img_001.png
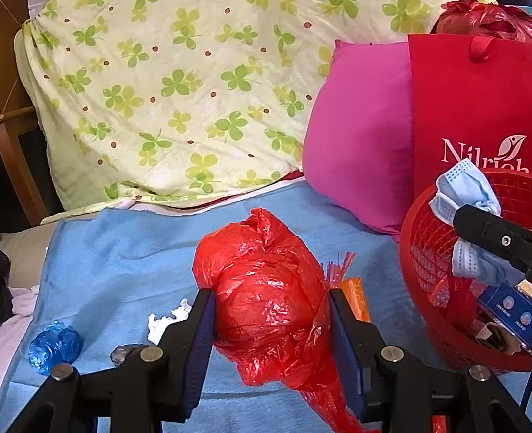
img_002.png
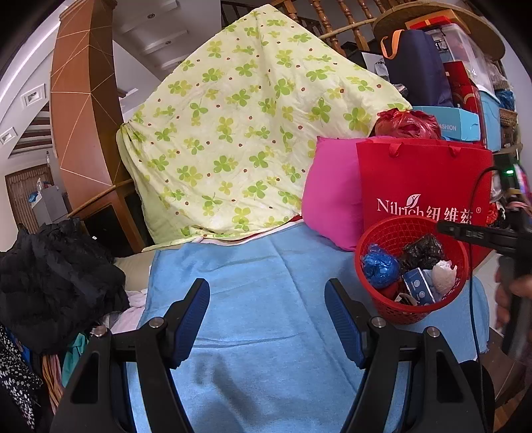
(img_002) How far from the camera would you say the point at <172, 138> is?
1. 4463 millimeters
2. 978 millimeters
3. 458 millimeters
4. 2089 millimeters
2.
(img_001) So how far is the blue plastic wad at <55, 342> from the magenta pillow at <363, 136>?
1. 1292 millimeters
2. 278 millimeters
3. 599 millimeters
3.
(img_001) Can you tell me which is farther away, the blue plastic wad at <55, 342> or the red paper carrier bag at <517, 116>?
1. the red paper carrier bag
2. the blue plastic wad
2.
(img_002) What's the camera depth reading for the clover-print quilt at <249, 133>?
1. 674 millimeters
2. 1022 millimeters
2.
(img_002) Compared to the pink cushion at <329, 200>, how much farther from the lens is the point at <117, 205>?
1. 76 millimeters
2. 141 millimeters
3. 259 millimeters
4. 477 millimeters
3.
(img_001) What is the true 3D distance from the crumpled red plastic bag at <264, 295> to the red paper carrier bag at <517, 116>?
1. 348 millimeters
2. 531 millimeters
1.
